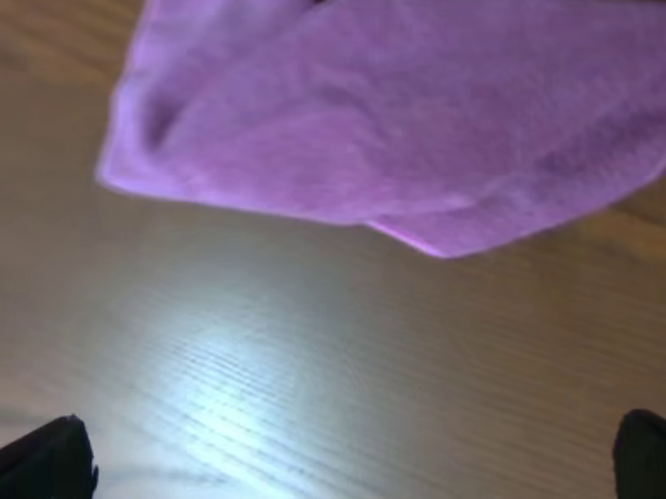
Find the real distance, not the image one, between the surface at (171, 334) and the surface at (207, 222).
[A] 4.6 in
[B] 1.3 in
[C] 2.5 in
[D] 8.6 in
C
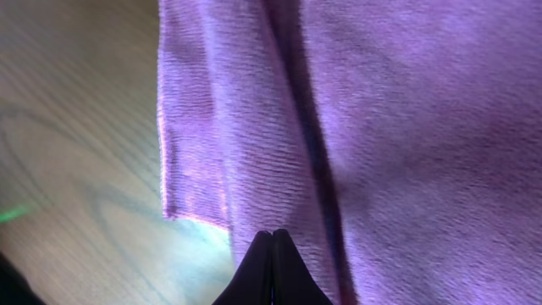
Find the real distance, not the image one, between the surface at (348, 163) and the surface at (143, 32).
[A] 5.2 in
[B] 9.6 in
A
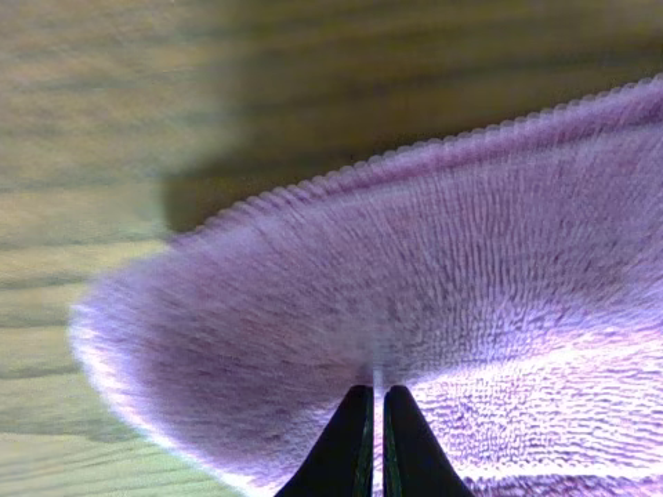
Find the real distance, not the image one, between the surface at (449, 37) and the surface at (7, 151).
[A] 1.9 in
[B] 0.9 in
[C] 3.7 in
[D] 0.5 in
C
